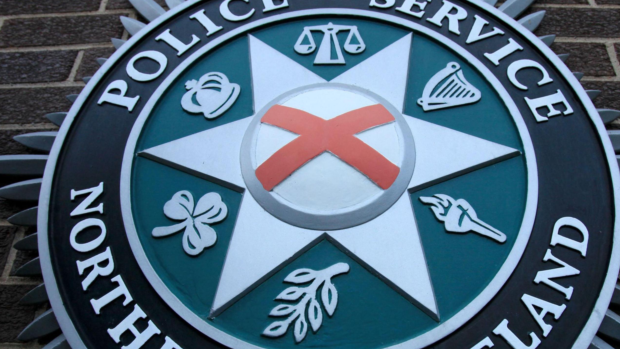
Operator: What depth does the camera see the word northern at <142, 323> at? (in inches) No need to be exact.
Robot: 30in
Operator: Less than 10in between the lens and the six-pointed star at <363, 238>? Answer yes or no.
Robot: no
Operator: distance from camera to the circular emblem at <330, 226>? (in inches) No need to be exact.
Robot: 31in
